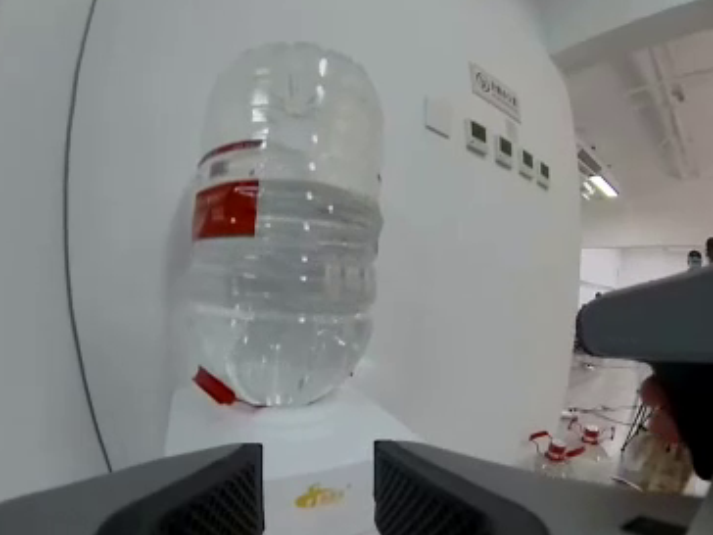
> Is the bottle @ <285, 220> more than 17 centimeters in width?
yep
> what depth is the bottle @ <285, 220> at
approximately 29.2 centimeters
